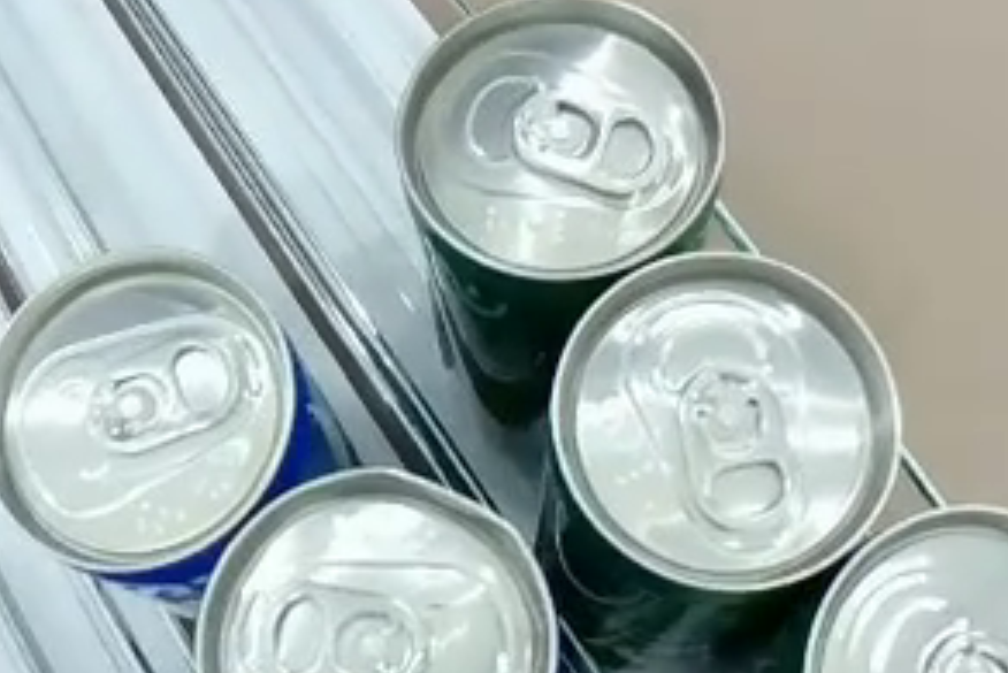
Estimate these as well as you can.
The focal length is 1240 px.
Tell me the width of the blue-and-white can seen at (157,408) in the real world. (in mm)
approx. 50 millimeters

